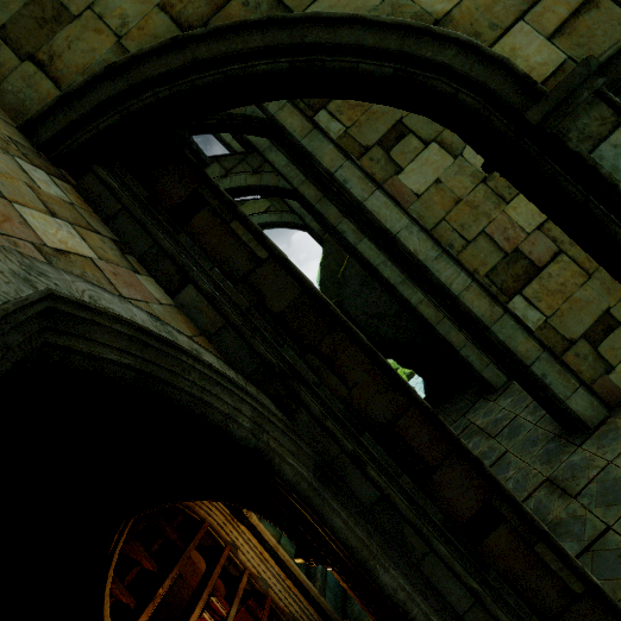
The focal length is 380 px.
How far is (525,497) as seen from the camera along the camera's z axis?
6995 mm

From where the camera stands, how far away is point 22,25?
3.64 meters

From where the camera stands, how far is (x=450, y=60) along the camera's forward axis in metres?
3.26

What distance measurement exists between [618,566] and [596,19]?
6110 millimetres

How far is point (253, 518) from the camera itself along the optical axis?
308 inches

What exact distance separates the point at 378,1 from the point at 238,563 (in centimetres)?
869

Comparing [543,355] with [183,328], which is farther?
[543,355]

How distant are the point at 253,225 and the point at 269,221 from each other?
13.3 m

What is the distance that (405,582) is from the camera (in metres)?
3.11

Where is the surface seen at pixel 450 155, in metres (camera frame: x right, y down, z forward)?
(2.82, -3.15, 7.42)

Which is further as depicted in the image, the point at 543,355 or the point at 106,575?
the point at 543,355

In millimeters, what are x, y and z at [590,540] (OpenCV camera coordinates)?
(3829, 3108, 5422)

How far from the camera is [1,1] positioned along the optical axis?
12.0ft

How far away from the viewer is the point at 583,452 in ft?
22.1

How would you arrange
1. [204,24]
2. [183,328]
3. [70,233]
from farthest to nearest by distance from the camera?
[204,24] → [183,328] → [70,233]

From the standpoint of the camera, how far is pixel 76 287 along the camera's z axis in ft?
6.72

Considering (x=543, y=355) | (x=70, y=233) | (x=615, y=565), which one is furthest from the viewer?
(x=543, y=355)

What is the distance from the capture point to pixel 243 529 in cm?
758

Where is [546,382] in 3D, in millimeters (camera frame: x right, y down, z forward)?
(4337, 1282, 7069)

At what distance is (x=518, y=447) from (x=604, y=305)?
3.44m

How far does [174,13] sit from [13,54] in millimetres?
1670

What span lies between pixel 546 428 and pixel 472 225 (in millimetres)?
4523

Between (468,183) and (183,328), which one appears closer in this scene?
(183,328)
